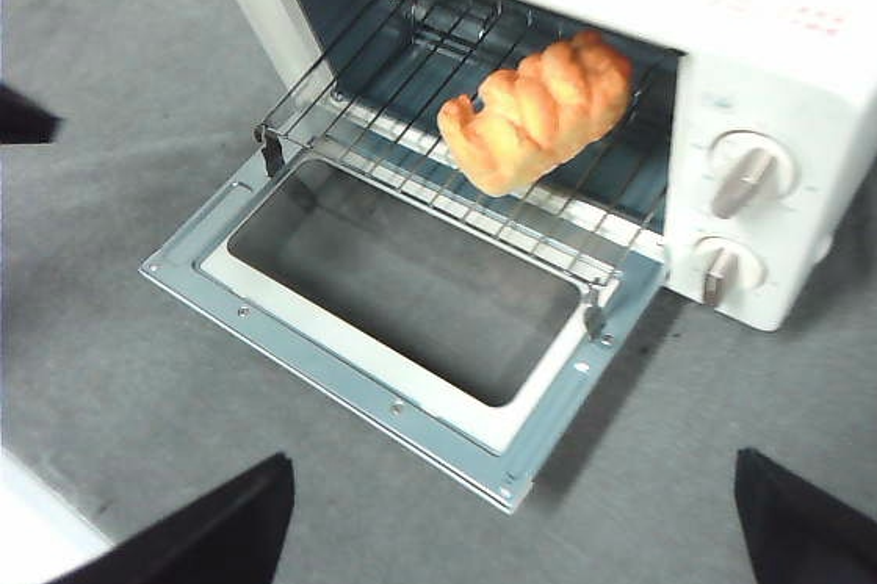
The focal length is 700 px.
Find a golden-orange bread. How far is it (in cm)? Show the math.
Position in the image: (548, 107)
Opposite edges: (458, 162), (625, 57)
Size in pixels = √((625 − 458)² + (162 − 57)²) = 197 px
Real size ≈ 10.5 cm
Depth = focal length × real size / size in pixels = 700 × 10.5 / 197 = 37.3 cm
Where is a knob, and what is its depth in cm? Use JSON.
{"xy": [754, 166], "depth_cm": 27.3}
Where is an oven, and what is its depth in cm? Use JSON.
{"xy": [450, 310], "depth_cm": 45.6}
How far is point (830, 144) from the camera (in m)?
0.257
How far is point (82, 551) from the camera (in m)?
0.407
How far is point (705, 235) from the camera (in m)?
0.347
